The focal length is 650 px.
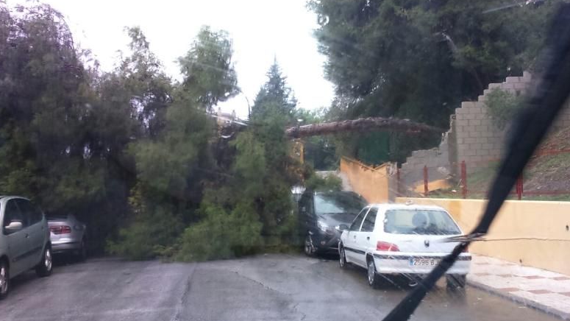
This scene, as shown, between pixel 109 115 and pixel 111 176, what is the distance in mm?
1772

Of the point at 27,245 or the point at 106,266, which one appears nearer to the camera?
the point at 27,245

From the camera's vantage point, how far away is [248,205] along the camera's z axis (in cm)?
1654

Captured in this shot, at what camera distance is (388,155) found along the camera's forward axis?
23458mm

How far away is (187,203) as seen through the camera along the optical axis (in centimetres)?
1696

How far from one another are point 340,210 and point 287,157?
7.70 feet

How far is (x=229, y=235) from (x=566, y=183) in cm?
748

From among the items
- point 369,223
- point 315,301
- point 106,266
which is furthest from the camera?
point 106,266

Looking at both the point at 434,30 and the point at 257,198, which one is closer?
the point at 257,198

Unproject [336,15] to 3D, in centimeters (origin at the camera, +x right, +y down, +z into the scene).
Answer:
(188, -530, 2397)

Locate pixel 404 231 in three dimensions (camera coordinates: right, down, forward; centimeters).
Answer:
(195, 116, 1063)

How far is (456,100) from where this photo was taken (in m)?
23.8

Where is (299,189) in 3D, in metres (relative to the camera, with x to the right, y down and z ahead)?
(0.40, 0.80, 17.86)

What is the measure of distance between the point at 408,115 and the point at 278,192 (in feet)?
28.6

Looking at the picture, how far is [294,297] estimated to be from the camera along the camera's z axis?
9.95m

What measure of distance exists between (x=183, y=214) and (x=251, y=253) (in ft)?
6.85

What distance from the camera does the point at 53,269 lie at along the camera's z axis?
1441 cm

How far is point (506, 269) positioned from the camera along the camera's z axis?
1185 cm

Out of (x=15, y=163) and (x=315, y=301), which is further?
(x=15, y=163)

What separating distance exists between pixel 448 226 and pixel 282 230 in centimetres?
720

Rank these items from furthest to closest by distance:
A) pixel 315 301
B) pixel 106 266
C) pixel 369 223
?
1. pixel 106 266
2. pixel 369 223
3. pixel 315 301

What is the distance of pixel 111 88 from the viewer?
55.2ft

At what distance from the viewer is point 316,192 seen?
17322mm
